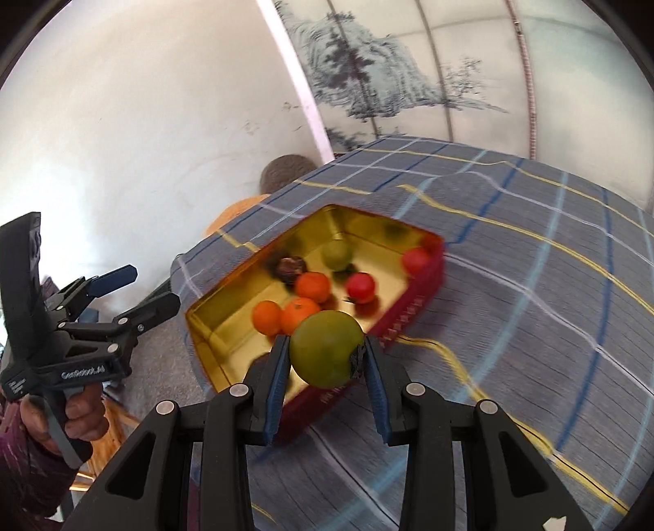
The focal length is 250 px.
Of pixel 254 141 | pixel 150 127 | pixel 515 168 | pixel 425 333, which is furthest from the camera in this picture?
pixel 254 141

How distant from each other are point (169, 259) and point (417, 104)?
1.76m

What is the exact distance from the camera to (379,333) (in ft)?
0.59

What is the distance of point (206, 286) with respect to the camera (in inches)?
13.68

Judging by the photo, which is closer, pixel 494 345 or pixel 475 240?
pixel 494 345

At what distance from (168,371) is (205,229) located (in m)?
0.96

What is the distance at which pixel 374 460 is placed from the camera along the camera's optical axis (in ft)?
0.38

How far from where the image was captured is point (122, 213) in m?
1.17

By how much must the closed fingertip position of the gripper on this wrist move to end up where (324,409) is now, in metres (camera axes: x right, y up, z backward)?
(-0.002, -0.065, -0.048)

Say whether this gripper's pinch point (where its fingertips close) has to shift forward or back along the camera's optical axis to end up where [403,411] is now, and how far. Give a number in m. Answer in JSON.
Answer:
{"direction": "back", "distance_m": 0.061}

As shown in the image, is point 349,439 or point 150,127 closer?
point 349,439

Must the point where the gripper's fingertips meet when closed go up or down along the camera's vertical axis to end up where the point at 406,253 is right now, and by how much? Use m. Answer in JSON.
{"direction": "up", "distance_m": 0.061}

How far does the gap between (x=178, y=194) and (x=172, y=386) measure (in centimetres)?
114.9

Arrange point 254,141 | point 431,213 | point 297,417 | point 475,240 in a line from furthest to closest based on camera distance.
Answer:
point 254,141
point 431,213
point 475,240
point 297,417

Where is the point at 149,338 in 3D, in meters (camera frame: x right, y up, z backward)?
(-1.182, -0.409, -1.353)

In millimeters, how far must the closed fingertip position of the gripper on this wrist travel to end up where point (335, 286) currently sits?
159

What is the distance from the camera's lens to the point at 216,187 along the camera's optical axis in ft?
4.85

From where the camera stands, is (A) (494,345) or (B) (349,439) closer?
(B) (349,439)

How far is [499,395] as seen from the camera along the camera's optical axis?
0.464 ft

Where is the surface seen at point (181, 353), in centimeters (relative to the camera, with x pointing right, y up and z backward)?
(-79.7, -41.8, -118.3)

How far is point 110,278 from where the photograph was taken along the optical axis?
0.18 meters

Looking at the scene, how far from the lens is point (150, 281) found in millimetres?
1463

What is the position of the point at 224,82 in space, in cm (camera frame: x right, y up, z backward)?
(-64.9, 125.2, -115.1)

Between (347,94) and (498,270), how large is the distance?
1.49 metres

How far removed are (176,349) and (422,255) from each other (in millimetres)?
1429

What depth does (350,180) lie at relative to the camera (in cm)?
48.6

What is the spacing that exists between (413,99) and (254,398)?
1348mm
